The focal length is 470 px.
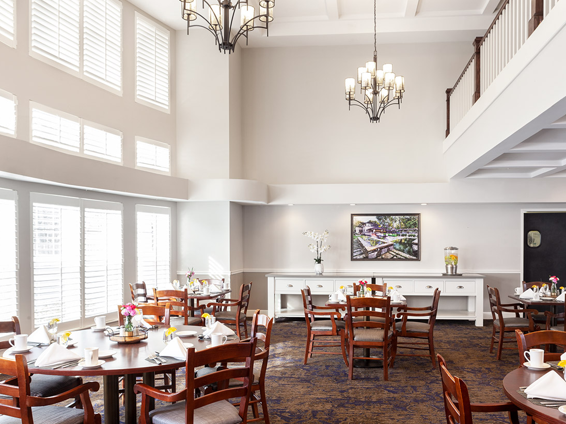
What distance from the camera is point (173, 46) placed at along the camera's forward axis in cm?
1023

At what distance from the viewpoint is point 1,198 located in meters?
6.30

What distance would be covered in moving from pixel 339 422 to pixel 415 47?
28.7 ft

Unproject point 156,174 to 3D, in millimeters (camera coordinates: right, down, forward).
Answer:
(-2319, -692, 8889)

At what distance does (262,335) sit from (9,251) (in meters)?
3.91

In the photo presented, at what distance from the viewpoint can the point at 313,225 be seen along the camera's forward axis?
10.7 m

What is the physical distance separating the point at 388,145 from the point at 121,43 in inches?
230

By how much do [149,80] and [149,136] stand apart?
3.69 feet

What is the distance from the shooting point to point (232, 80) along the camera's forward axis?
1036 cm

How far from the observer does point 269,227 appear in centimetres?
1080

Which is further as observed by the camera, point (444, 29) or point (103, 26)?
point (444, 29)

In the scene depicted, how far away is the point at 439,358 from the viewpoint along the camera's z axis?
305 centimetres

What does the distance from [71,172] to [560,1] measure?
6.27m

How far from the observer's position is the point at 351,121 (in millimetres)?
10722

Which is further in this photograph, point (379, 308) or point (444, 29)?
point (444, 29)

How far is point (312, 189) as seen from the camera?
401 inches

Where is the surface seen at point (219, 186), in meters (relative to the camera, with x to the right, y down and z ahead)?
(-1.28, -0.52, 9.65)

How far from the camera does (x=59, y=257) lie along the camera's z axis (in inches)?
286

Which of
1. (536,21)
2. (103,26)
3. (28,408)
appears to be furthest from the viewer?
(103,26)

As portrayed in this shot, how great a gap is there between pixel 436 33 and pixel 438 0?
747 millimetres

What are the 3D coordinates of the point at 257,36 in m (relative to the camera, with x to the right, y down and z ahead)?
(-0.55, -3.92, 10.59)

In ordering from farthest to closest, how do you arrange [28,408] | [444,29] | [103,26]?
[444,29] → [103,26] → [28,408]

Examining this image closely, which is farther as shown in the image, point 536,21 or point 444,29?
point 444,29
